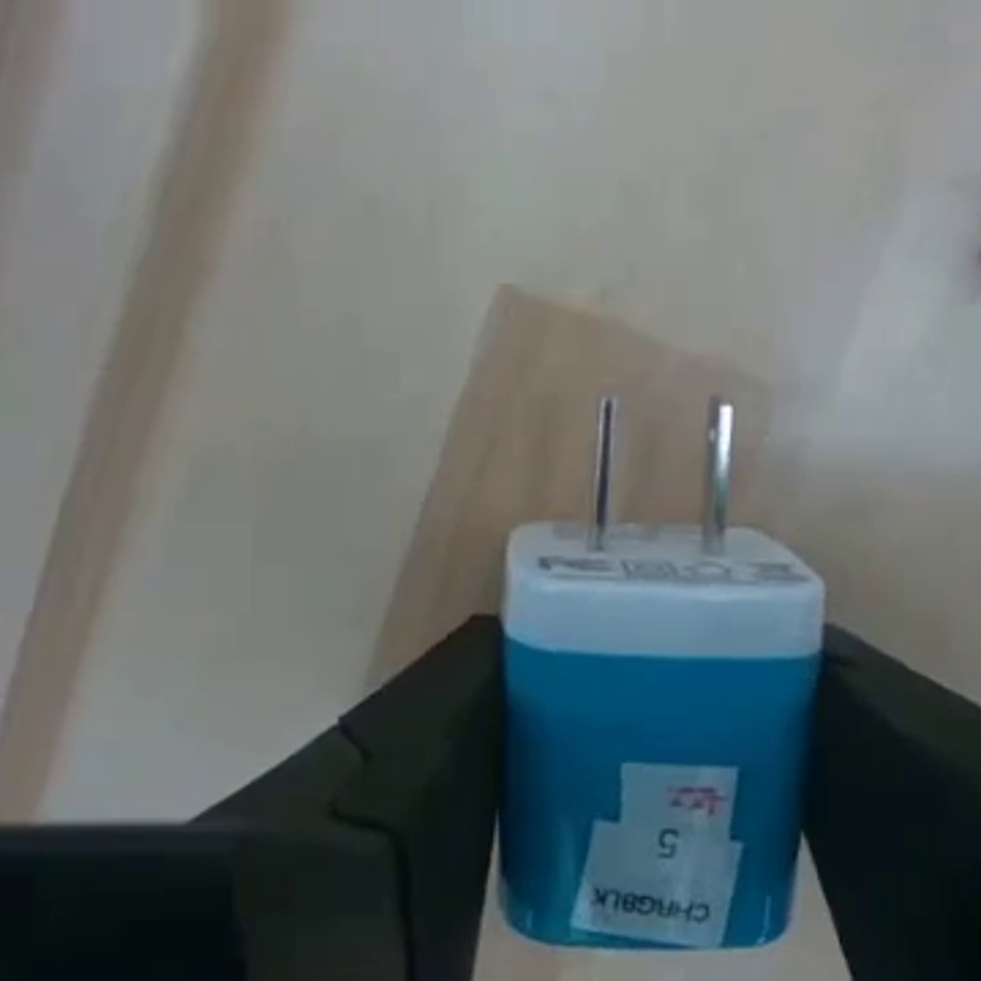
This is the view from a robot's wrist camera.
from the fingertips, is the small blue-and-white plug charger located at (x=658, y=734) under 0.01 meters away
Nope
